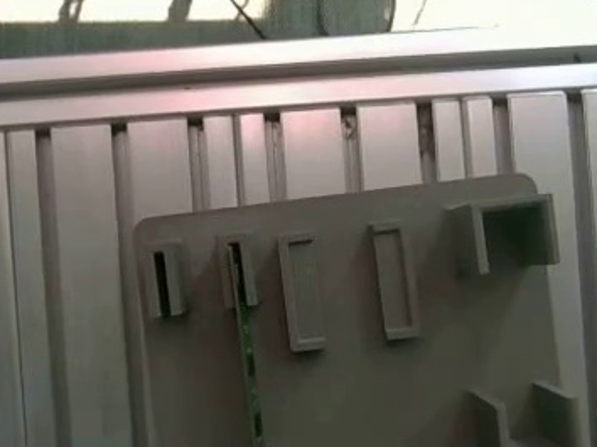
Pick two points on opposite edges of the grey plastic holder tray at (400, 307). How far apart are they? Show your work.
Real span ≈ 20.5 cm
Opposite edges: (155, 431), (558, 382)
Span in pixels = √((558 - 155)² + (431 - 382)²) = 406 px
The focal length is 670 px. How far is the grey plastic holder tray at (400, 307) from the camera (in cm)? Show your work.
Depth = focal length · real span / span in pixels = 670 · 20.5 / 406 = 33.8 cm
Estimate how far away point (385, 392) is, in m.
0.337
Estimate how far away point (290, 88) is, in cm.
34.5
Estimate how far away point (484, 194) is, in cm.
33.9
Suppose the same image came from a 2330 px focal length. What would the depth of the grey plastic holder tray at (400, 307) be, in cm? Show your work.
Depth = focal length · real span / span in pixels = 2330 · 20.5 / 406 = 117.6 cm
